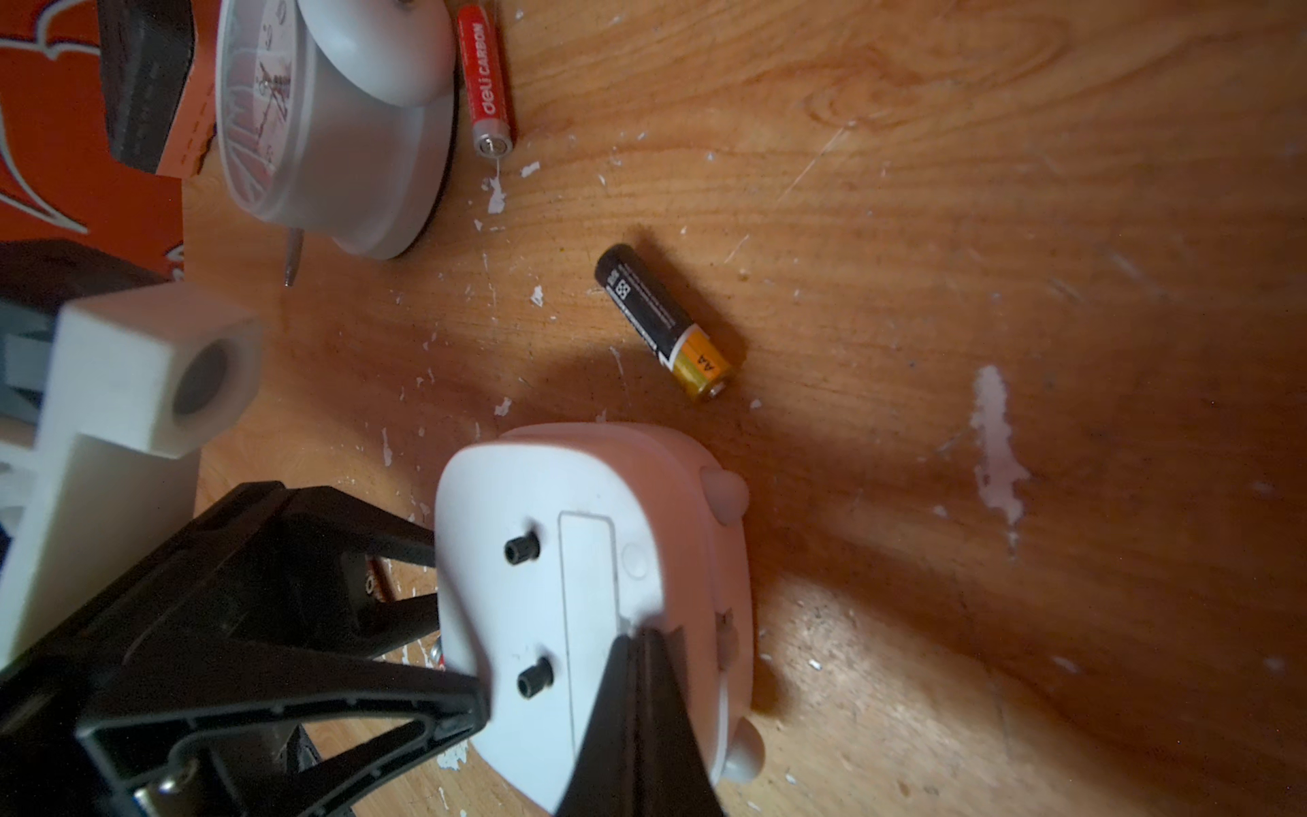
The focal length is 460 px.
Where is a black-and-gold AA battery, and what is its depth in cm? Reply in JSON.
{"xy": [683, 347], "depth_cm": 11.6}
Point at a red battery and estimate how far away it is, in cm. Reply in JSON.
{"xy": [478, 43], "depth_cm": 16.3}
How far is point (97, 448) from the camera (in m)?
0.10
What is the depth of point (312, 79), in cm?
15.5
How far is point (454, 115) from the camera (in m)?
0.19
